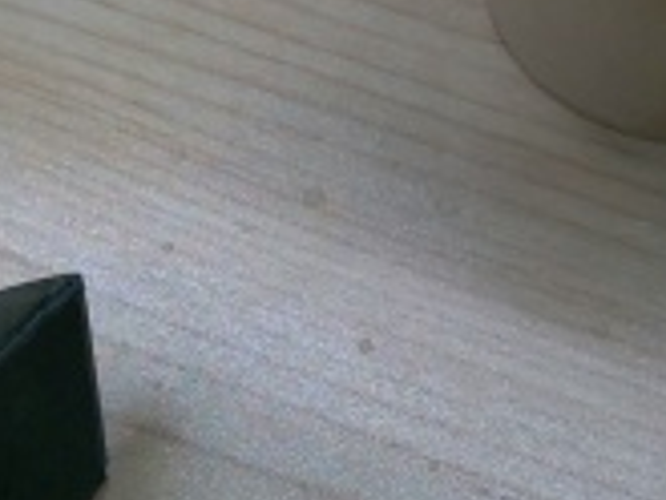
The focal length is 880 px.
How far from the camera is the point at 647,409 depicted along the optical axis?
97mm

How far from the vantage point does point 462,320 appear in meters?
0.105

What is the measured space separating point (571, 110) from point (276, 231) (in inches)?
1.68

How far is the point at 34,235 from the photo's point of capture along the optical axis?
4.62 inches

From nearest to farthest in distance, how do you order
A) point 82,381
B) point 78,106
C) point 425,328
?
point 82,381
point 425,328
point 78,106

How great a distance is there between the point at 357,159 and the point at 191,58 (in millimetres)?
29

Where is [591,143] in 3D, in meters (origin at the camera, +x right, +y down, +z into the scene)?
(0.034, -0.014, 0.113)

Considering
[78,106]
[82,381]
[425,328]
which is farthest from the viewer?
[78,106]

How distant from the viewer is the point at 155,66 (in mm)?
127

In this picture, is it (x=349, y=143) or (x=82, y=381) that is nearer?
(x=82, y=381)

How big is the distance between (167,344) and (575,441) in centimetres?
4.9

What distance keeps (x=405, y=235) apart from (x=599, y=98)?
0.030 m

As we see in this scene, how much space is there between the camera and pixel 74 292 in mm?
83

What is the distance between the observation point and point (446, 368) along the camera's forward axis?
0.103 metres

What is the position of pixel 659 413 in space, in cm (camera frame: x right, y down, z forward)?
(3.8, 1.9, 9.7)

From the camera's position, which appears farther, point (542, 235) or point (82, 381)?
point (542, 235)

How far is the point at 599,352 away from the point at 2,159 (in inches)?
3.23

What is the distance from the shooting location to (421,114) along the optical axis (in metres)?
0.118

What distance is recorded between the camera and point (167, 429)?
0.104 m

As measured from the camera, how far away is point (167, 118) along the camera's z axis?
123 mm

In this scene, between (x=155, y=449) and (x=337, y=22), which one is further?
(x=337, y=22)

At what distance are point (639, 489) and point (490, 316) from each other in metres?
0.026

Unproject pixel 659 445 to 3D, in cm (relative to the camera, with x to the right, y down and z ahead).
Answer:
(3.7, 2.2, 9.5)
